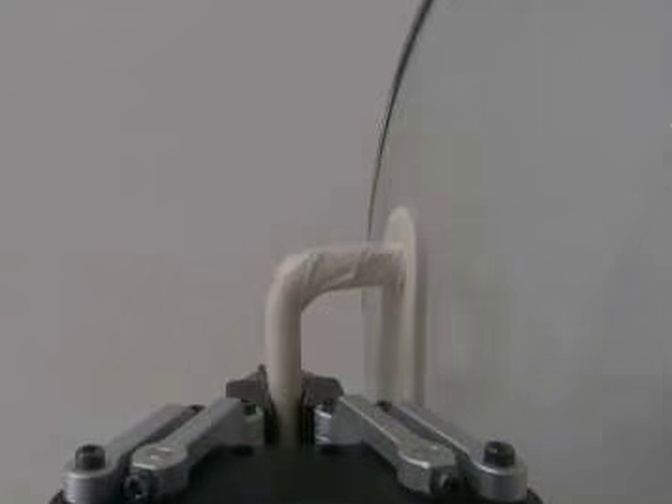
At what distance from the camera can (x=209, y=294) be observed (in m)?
0.564

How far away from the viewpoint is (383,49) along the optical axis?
51.7cm

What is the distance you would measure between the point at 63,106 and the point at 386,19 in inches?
11.73

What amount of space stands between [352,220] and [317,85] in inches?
4.70

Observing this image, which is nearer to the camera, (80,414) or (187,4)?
(187,4)

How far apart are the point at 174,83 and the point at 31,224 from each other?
19.6 centimetres

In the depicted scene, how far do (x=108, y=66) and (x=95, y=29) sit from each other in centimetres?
3.5

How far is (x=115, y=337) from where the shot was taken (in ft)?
1.893

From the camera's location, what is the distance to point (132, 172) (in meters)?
0.547

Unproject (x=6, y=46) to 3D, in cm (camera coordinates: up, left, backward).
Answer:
(19.2, 30.5, -53.3)

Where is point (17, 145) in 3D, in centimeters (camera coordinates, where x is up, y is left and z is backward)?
(10.1, 30.1, -54.8)

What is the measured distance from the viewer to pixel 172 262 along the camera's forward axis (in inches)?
22.08

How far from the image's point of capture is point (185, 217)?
1.812 ft

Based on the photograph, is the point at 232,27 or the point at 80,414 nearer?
the point at 232,27

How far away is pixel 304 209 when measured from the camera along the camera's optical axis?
0.545 metres

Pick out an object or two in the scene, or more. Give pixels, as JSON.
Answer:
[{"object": "glass disc", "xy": [620, 271]}]

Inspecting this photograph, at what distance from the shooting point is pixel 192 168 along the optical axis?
1.784 ft
